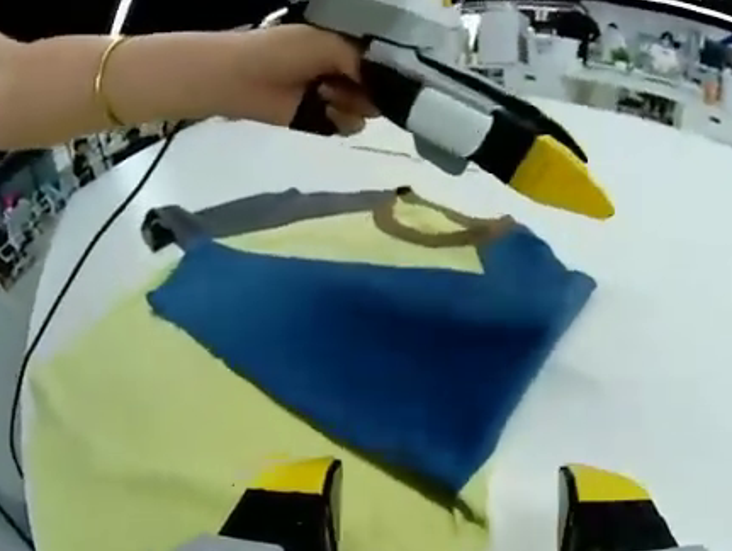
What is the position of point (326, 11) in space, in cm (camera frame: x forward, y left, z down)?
(13.5, 2.6, -12.2)

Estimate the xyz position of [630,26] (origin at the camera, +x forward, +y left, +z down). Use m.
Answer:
(3.501, -3.812, -4.127)

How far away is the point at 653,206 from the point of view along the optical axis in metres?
0.288

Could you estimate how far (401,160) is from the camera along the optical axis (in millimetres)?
467

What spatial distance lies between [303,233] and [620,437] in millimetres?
293

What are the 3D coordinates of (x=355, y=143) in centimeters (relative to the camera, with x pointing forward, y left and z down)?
(57.4, 2.4, -21.8)

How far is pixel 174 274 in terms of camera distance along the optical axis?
0.309m

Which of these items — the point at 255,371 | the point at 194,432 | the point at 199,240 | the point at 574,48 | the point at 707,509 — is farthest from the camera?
the point at 574,48

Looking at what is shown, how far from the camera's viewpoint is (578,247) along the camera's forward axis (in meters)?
0.250

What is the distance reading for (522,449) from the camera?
13.7cm

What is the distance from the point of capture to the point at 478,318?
198mm

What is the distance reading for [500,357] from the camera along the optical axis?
0.562 feet

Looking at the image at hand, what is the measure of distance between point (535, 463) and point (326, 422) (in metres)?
0.101

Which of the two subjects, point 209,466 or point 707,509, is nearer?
point 707,509

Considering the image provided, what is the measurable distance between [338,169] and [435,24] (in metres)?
0.340

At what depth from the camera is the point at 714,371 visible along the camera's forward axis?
0.426 feet

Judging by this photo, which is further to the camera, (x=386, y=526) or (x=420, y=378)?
(x=420, y=378)

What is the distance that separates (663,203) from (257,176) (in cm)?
54.9

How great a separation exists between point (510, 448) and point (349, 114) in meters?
0.190

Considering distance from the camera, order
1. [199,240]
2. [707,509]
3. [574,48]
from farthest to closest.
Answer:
[574,48] → [199,240] → [707,509]

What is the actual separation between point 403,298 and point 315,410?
0.092 m

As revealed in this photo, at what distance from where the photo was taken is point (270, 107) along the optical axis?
17.4 centimetres

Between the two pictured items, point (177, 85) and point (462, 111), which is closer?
point (462, 111)
